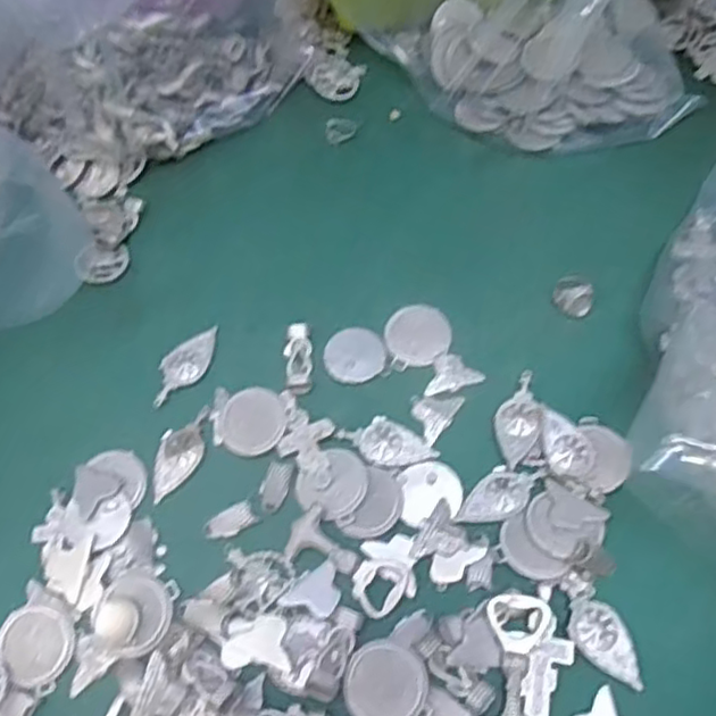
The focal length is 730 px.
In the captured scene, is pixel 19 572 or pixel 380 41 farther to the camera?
pixel 380 41

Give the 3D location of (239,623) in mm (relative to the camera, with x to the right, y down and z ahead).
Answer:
(-61, 137, 379)

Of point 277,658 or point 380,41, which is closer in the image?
point 277,658

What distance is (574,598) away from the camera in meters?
0.374

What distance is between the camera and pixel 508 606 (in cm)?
36.3

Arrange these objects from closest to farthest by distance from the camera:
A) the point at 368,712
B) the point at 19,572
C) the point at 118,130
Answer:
the point at 368,712, the point at 19,572, the point at 118,130

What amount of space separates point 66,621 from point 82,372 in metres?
0.146

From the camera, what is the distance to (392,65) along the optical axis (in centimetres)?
55.5

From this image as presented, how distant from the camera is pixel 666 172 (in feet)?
1.635

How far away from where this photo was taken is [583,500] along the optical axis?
1.293 ft

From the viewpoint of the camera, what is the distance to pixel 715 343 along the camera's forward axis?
40.6cm

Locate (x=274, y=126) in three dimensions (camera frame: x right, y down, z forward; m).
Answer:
(-0.061, -0.168, 0.534)

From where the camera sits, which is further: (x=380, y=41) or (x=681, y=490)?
(x=380, y=41)

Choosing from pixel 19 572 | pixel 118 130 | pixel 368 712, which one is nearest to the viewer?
pixel 368 712

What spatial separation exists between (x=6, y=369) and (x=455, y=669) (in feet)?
1.040

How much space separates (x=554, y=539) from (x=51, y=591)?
268mm

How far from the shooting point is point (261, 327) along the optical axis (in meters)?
0.467

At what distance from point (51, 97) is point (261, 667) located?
1.294 ft

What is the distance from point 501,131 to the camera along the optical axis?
52.0 cm

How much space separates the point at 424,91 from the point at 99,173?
24.2 cm

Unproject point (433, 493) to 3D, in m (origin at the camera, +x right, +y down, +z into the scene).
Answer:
(0.042, 0.075, 0.405)

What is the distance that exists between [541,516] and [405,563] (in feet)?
0.252

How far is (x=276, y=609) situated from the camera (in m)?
0.381
